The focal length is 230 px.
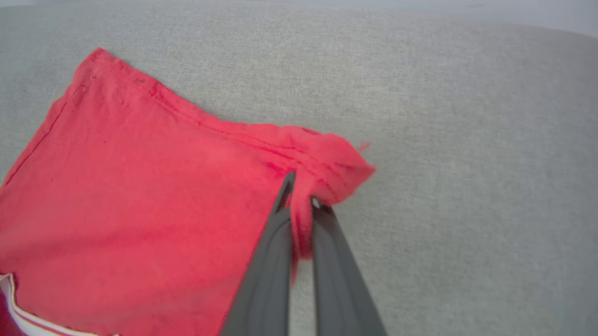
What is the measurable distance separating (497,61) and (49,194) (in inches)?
18.42

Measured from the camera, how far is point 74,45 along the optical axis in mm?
276

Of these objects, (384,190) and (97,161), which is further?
(97,161)

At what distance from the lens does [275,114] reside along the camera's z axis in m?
0.217

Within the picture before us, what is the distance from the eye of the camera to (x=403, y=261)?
0.177 m

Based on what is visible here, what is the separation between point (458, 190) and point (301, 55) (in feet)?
0.635

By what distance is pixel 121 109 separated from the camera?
0.773 ft

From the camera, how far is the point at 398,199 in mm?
188

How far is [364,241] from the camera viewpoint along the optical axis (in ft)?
0.598

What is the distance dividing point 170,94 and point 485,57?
1.053 feet

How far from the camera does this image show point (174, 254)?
0.633 ft

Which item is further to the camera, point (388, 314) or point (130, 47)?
point (130, 47)

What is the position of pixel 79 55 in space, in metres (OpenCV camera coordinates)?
(-0.270, -0.136, 0.268)

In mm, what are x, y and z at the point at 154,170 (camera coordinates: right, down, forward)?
(-136, 5, 216)

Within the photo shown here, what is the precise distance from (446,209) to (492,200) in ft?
0.129

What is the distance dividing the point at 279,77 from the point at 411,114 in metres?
0.131

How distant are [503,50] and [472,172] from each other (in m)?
0.141

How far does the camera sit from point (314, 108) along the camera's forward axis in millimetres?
215

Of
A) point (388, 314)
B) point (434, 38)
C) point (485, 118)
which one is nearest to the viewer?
point (388, 314)

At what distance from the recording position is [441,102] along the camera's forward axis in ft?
0.680

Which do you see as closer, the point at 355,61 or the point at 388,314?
the point at 388,314

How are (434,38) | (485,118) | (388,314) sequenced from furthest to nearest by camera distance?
(434,38) → (485,118) → (388,314)

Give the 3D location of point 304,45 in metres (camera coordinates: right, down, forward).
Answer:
(0.007, -0.127, 0.239)
